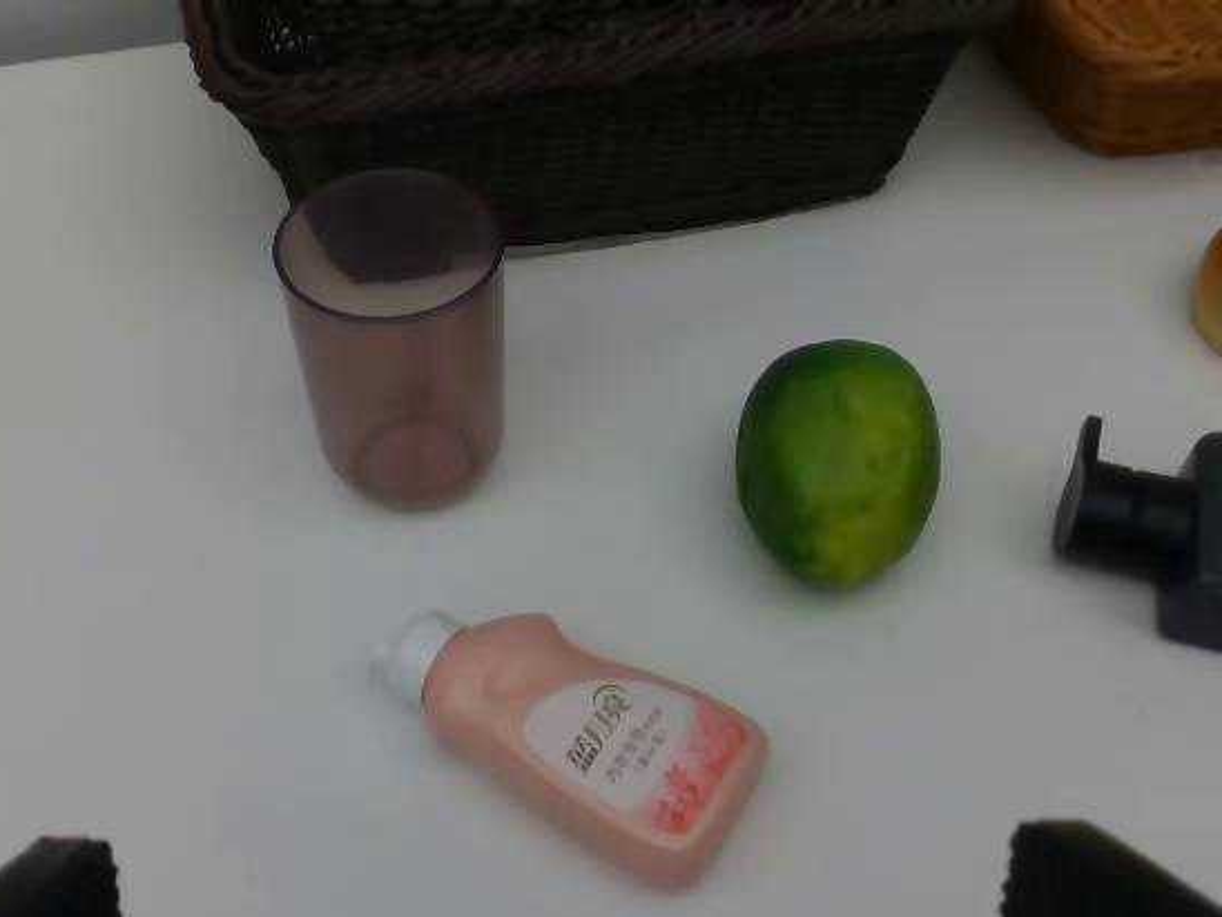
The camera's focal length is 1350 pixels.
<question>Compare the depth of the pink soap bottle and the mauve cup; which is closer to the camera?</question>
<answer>pink soap bottle</answer>
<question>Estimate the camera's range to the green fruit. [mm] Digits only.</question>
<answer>409</answer>
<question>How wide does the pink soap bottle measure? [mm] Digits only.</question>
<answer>46</answer>
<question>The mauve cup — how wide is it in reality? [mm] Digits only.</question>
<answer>63</answer>
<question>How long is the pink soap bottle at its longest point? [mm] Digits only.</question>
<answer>112</answer>
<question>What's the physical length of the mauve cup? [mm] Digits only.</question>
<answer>109</answer>
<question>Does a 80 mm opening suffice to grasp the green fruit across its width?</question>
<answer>yes</answer>
